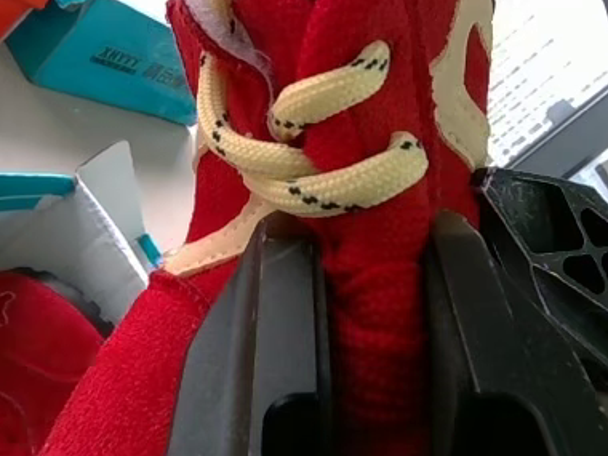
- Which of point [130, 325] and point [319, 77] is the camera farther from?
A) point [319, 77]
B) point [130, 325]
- B) point [130, 325]
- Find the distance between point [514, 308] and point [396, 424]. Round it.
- 2 cm
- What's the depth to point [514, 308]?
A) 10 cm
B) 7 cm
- B) 7 cm
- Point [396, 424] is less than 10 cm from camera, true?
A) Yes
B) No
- A) Yes
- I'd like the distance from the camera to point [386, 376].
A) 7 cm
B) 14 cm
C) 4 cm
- A) 7 cm
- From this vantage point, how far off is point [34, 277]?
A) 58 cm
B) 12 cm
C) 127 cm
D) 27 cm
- D) 27 cm
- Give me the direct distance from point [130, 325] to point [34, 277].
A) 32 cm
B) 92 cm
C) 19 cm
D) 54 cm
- C) 19 cm
